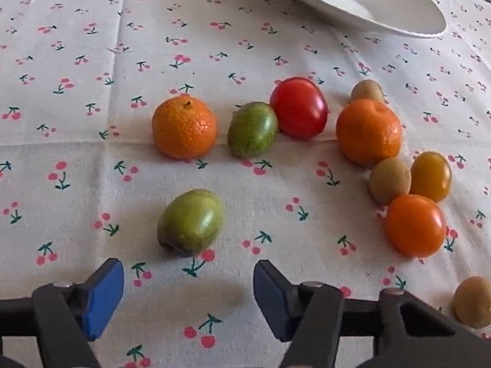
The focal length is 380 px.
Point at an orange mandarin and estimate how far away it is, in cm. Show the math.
Location: (184, 127)
Opposite edges: (184, 94), (184, 161)
Apparent span = 161 - 94 = 67 px
Physical span ≈ 3.8 cm
Depth = focal length × physical span / apparent span = 380 × 3.8 / 67 = 21.6 cm
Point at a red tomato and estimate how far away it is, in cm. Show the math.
Location: (298, 107)
Opposite edges: (289, 78), (311, 138)
Apparent span = √((311 - 289)² + (138 - 78)²) = 64 px
Physical span ≈ 3.9 cm
Depth = focal length × physical span / apparent span = 380 × 3.9 / 64 = 23.2 cm
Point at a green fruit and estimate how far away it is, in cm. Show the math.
Location: (189, 222)
Opposite edges: (175, 254), (208, 189)
Apparent span = √((208 - 175)² + (254 - 189)²) = 73 px
Physical span ≈ 3.4 cm
Depth = focal length × physical span / apparent span = 380 × 3.4 / 73 = 17.7 cm
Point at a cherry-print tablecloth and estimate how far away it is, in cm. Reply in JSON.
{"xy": [43, 103], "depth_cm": 23.9}
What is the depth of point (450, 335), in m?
0.064
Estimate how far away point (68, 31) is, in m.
0.298
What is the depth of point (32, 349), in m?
0.142
